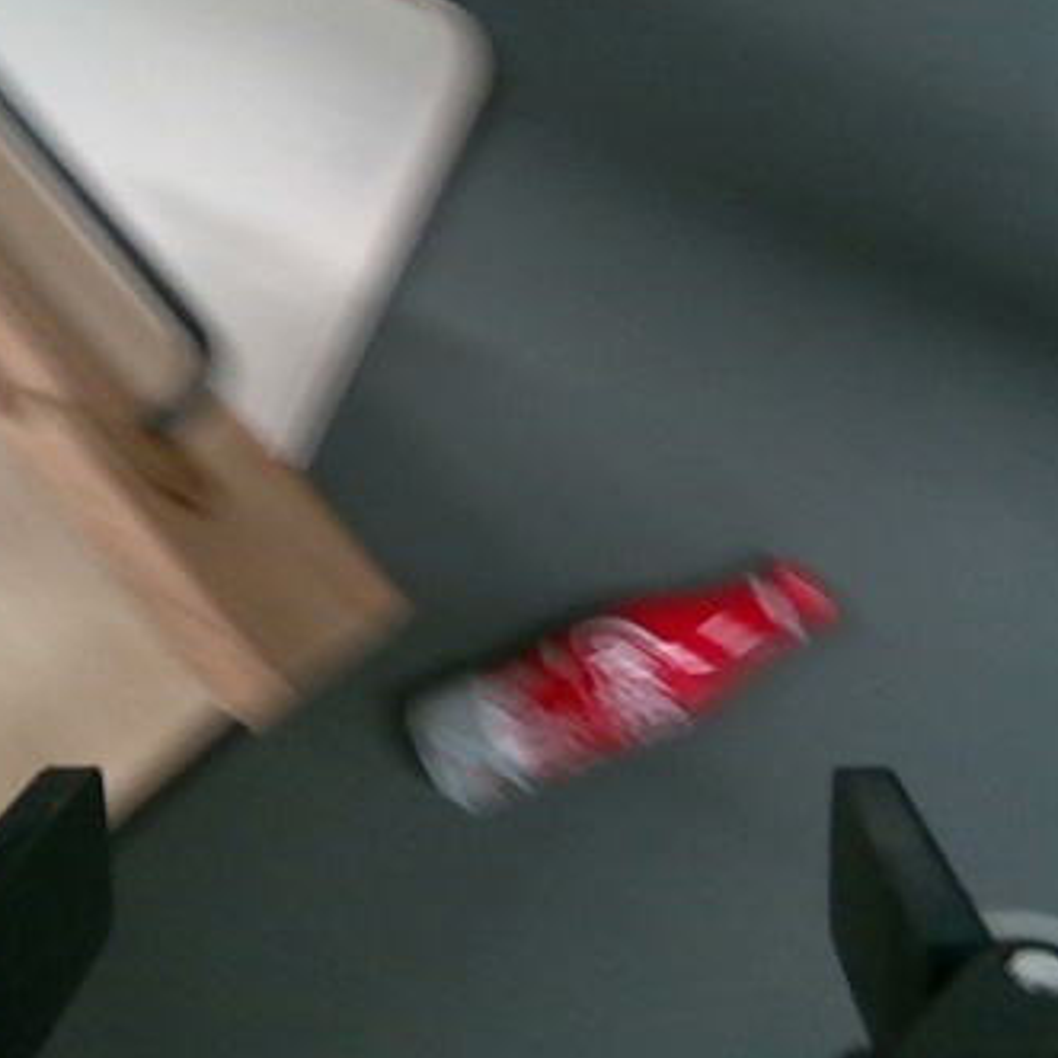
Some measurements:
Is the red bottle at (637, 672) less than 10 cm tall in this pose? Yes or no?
yes
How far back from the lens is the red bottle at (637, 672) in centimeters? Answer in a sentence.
The distance from the camera to the red bottle at (637, 672) comes out to 53.9 cm.
